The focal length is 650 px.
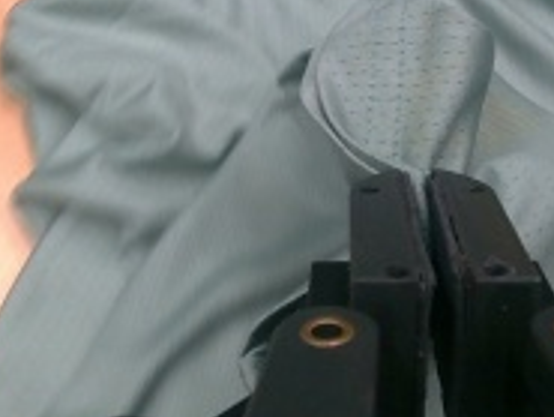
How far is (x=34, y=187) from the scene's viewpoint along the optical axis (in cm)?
17.6

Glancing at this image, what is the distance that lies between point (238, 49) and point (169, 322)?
0.284ft

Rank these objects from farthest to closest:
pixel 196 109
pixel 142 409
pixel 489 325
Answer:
1. pixel 196 109
2. pixel 142 409
3. pixel 489 325

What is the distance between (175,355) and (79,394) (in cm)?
1.9

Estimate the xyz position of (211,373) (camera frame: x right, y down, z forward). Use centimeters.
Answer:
(-1.3, 3.4, 13.9)

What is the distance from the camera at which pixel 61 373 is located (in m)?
0.14

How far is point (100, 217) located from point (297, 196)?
0.05 m

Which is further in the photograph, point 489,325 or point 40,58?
point 40,58

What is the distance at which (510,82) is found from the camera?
187 millimetres

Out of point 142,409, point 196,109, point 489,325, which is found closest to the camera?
point 489,325

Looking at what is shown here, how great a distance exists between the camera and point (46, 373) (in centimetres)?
14.4

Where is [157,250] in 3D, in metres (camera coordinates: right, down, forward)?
(-0.027, 0.009, 0.154)

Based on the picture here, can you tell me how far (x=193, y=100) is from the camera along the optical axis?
0.18 meters

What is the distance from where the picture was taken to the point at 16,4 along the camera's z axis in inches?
7.72

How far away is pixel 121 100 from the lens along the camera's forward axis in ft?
0.59

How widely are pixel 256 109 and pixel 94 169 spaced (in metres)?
0.04

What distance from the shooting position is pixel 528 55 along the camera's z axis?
19.0 cm

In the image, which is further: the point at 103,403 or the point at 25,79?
the point at 25,79

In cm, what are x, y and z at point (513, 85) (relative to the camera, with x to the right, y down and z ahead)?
(7.1, -3.7, 18.7)

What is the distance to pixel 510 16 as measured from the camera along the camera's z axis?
195 millimetres

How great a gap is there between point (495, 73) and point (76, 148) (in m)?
0.12

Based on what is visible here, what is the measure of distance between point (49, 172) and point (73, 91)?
0.02 m
